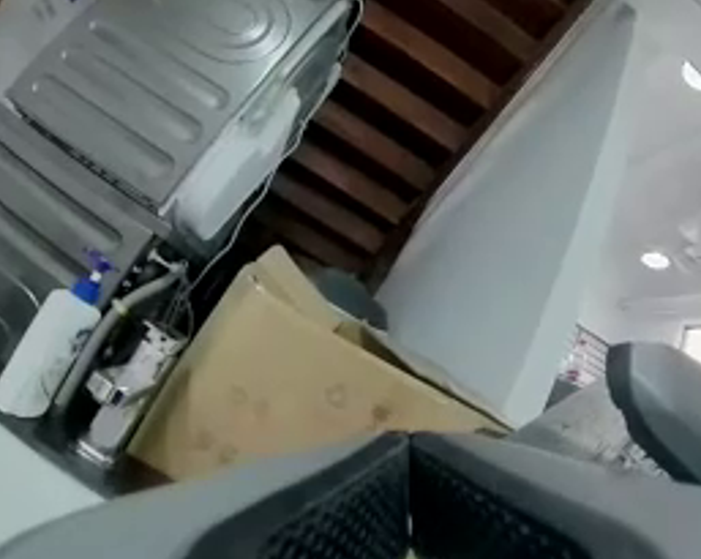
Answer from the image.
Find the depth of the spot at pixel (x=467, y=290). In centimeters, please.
141.0
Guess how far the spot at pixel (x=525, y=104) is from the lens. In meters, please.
1.952
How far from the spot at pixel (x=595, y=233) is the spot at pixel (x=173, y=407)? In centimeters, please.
101.8
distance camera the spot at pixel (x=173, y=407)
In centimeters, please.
54.2
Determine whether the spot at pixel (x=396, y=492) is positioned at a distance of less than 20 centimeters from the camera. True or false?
True.
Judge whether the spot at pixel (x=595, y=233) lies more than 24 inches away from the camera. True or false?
True.
